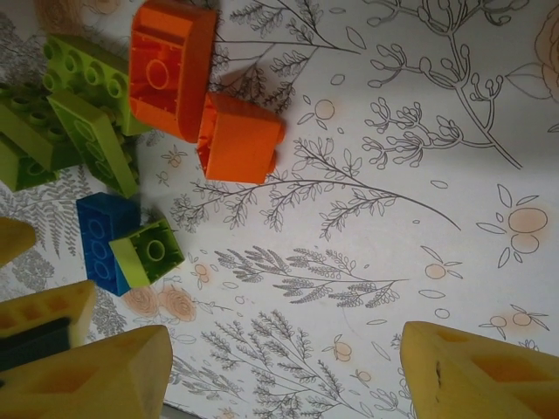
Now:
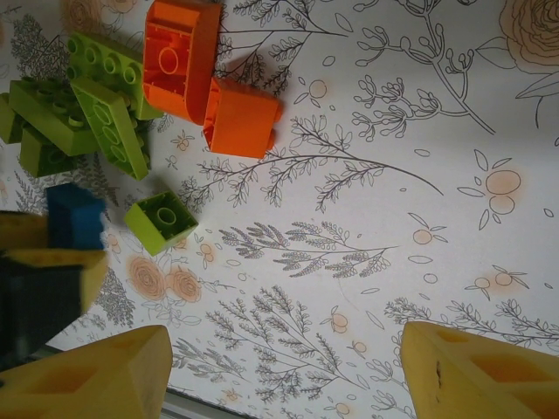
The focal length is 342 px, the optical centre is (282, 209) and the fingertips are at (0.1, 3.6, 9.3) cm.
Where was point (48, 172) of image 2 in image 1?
[28, 184]
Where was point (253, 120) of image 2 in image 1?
[253, 143]
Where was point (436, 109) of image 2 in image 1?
[457, 139]
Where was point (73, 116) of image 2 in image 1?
[53, 128]
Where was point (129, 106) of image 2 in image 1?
[114, 121]
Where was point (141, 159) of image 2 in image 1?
[128, 176]
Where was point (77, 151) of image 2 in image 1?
[57, 166]
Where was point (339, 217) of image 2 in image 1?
[345, 246]
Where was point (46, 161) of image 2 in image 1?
[26, 174]
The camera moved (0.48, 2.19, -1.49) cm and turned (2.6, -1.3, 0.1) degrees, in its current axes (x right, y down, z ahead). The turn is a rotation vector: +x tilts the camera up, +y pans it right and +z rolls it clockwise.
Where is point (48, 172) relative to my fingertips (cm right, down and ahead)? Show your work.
Same point in image 1: (28, 184)
Lens distortion: small
Without the rotation = (28, 184) rotated by (-2.6, 1.3, -0.1) degrees = (40, 200)
Disparity in y = 200 - 172 = 28 px
Pixels from centre = 200 - 209 = -9 px
Depth = (focal length × move down - pixels from centre × move ahead) / disparity = (342 × 2.19 - (-9) × (-1.49)) / 28 = (748.98 - 13.41) / 28 = 735.57 / 28 = 26.3 cm
Right of the camera ≈ -18.2 cm
Down from the camera ≈ -2.9 cm
From the fingertips = (right, down, depth) - fingertips = (-18.2, -2.9, 26.3) - (0.1, 3.6, 9.3) = (-18.3, -6.5, 17.0) cm
Between the fingers? no
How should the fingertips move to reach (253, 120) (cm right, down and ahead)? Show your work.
Same point in image 1: (253, 143)
Lens distortion: small
Without the rotation = (253, 143) rotated by (-2.6, 1.3, -0.1) degrees = (261, 159)
Disparity in y = 159 - 120 = 39 px
Pixels from centre = 159 - 209 = -50 px
Depth = (focal length × move down - pixels from centre × move ahead) / disparity = (342 × 2.19 - (-50) × (-1.49)) / 39 = (748.98 - 74.5) / 39 = 674.48 / 39 = 17.3 cm
Right of the camera = (x - centre x) × depth / focal length = (253 - 282) × 17.3 / 342 = -1.5 cm
Down from the camera = (y - centre y) × depth / focal length = (120 - 209) × 17.3 / 342 = -4.5 cm
From the fingertips = (right, down, depth) - fingertips = (-1.5, -4.5, 17.3) - (0.1, 3.6, 9.3) = (-1.6, -8.1, 8.0) cm
Between the fingers? no
